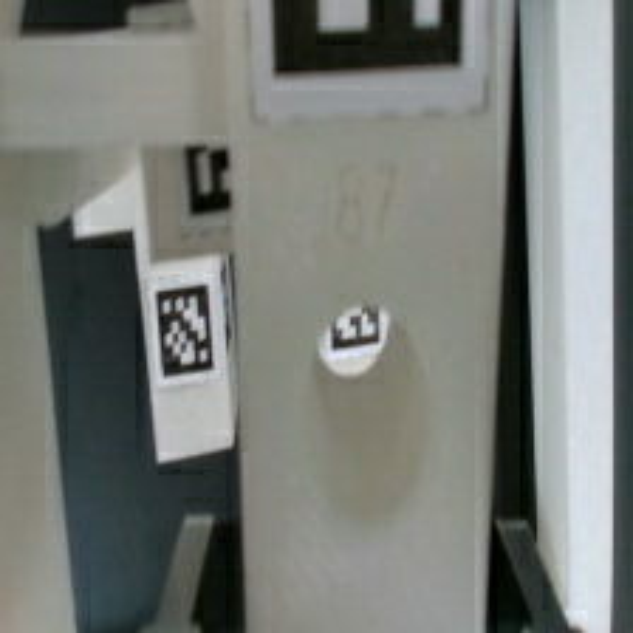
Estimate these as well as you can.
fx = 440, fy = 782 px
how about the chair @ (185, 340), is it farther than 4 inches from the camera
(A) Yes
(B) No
(A)
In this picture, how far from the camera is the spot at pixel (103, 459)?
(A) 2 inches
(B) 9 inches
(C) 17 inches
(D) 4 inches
(B)
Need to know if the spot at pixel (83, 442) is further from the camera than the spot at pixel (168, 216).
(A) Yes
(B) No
(A)
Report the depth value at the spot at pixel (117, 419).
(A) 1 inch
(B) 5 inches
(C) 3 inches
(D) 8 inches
(D)
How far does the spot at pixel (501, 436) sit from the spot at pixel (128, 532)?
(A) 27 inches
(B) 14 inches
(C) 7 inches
(C)
